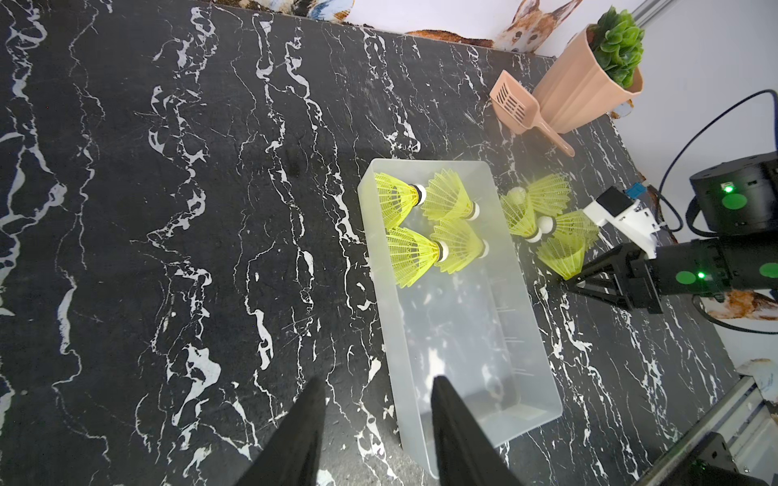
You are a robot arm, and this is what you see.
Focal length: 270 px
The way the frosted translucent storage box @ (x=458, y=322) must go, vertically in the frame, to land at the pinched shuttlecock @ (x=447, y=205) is up.
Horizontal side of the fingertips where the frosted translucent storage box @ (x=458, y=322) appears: right
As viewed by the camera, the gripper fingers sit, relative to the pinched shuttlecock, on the left.
